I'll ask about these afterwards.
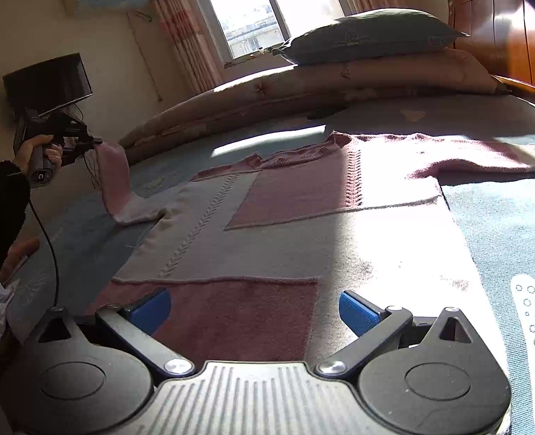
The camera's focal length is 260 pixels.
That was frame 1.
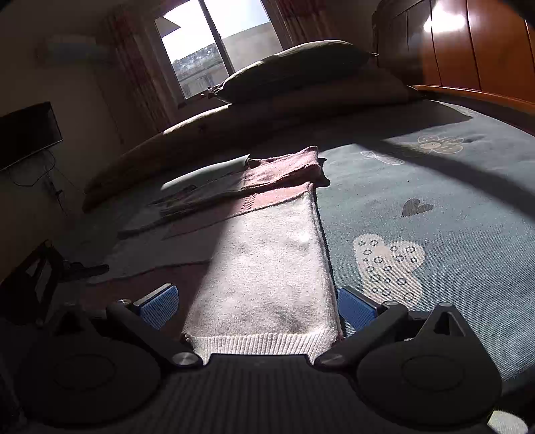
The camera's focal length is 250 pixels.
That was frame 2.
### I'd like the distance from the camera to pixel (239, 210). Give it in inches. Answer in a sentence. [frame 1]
I'd say 15.4 inches.

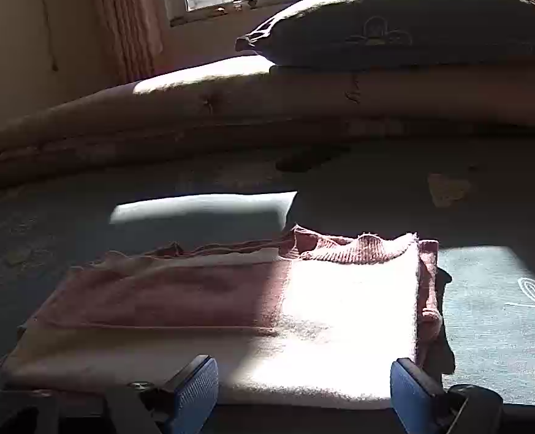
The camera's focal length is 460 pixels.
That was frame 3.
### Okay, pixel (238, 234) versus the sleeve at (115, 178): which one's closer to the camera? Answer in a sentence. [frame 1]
Pixel (238, 234) is nearer the lens.

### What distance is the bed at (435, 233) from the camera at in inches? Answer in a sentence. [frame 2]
It's roughly 8.4 inches from the lens.

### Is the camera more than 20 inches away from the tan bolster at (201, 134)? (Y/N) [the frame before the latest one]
Y

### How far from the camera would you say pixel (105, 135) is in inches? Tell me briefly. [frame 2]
85.7 inches from the camera.

